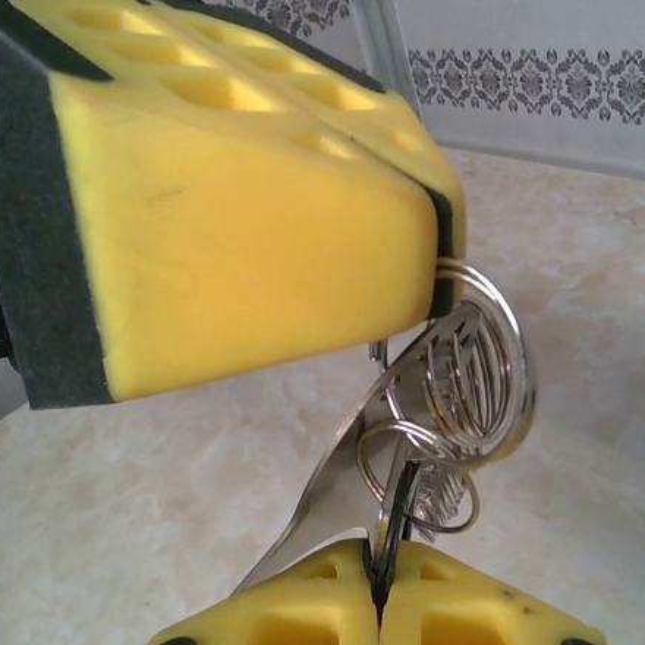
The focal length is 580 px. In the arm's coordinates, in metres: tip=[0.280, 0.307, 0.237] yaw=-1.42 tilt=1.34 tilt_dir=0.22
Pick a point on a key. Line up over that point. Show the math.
Key: pixel (389, 538)
Spot straight below the gripper: (382, 575)
Gap right in the image: about 0.003 m
Gap up in the image: about 0.002 m
Image right, in the arm's axes = (cos(yaw), sin(yaw)) = (cos(-1.42), sin(-1.42)) = (0.150, -0.989)
Image up, in the arm's axes = (-sin(yaw), cos(yaw)) = (0.989, 0.150)
Move = gap right * image right + gap up * image up = 0.003 * (0.150, -0.989) + 0.002 * (0.989, 0.150) = (0.002, -0.003) m
Goal = tip + move = (0.280, 0.307) + (0.002, -0.003) = (0.282, 0.304) m
Length of the move = sqrt(0.002^2 + (-0.003)^2) = 0.004 m
Lined up to begin with (within 0.02 m)? 0.004 < 0.02, so yes
